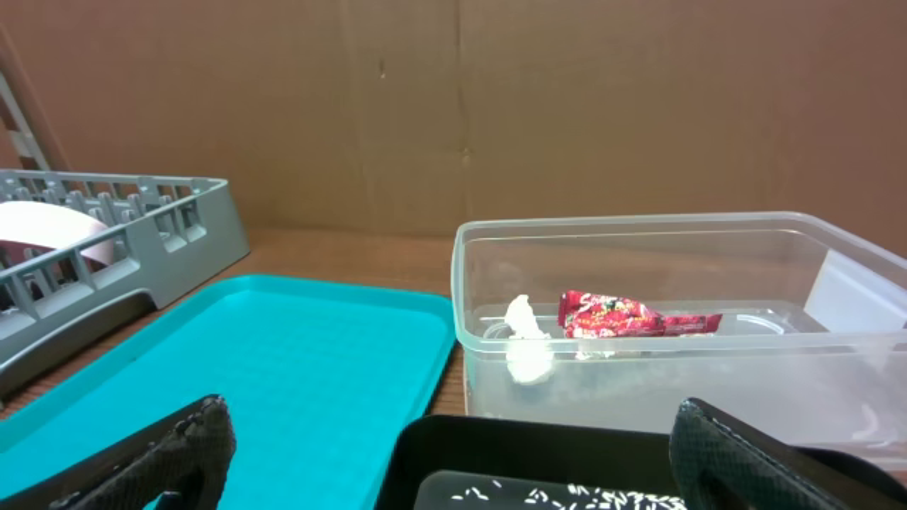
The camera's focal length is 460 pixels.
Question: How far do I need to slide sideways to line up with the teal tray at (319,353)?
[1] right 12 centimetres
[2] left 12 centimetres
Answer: 2

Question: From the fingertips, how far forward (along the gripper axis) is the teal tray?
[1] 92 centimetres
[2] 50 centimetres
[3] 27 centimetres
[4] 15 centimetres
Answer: 3

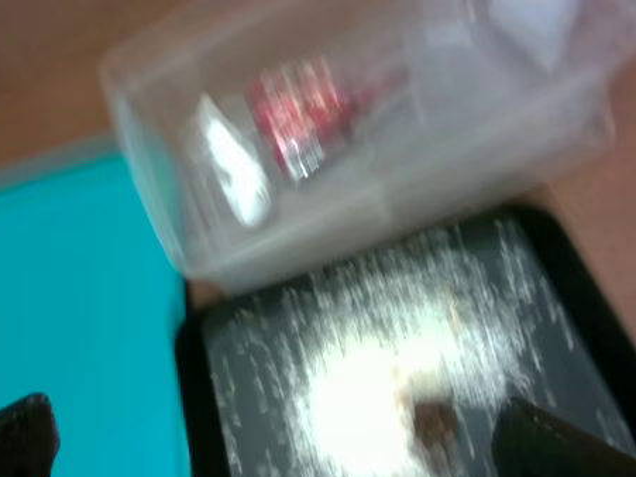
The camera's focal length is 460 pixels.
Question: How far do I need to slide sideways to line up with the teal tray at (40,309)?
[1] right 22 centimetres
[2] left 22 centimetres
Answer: 2

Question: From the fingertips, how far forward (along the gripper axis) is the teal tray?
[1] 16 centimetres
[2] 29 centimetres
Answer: 2

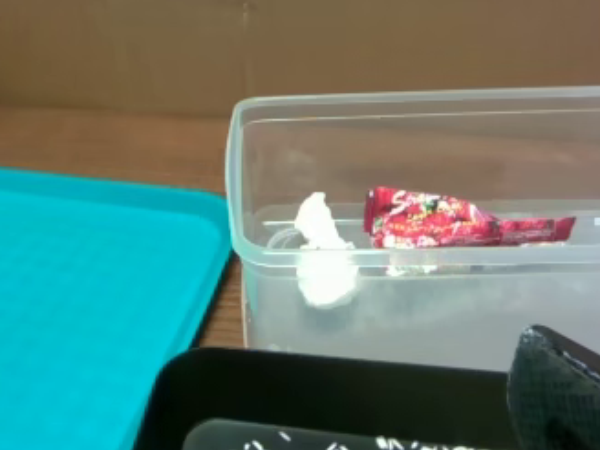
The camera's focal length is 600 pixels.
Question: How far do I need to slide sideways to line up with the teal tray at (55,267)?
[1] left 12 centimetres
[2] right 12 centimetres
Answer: 1

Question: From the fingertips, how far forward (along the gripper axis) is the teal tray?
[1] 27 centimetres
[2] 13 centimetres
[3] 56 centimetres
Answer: 1

